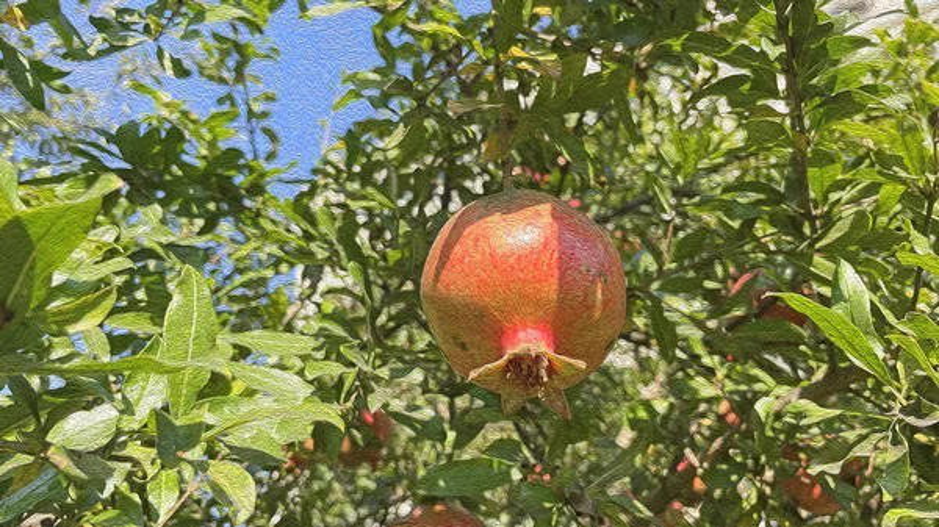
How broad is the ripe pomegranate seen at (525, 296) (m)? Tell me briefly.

0.083m or so.

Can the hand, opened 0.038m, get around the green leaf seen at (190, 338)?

Yes.

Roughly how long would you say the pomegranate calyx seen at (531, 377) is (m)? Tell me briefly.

0.046m or so.

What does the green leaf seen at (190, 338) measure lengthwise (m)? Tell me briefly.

around 0.055m

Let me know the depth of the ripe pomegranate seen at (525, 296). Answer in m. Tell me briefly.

It's roughly 0.679m from the lens.

